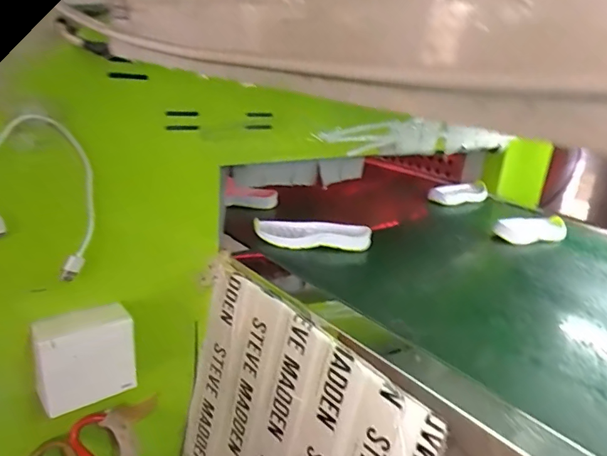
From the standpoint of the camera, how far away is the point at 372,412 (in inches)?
16.22

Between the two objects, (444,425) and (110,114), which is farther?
(110,114)

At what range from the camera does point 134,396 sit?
61.8 cm

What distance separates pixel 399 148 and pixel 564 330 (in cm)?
37.9

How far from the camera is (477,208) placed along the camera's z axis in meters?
0.991

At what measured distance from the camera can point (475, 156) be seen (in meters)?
1.063

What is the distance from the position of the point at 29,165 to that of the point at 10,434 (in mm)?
292

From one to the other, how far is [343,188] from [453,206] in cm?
34.3

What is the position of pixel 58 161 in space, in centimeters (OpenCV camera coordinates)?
(-26.2, -7.1, 51.4)

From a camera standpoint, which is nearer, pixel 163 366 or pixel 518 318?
pixel 518 318

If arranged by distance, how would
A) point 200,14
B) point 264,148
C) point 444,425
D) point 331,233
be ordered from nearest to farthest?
point 200,14 → point 444,425 → point 264,148 → point 331,233

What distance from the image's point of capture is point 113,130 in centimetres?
49.0

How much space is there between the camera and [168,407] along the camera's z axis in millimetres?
638

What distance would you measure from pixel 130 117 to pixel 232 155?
0.125 m

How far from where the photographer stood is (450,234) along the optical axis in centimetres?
97.4

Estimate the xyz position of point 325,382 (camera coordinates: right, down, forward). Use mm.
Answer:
(22, 154, 459)

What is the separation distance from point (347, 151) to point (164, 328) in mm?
352

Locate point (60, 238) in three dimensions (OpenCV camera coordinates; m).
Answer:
(-0.322, 0.015, 0.636)

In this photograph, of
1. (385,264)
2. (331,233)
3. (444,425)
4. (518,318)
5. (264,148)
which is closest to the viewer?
(444,425)

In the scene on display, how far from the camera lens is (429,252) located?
0.981m

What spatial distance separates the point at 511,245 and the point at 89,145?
66.5 centimetres

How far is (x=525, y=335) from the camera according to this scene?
0.493 metres

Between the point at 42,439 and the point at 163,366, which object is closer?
the point at 42,439
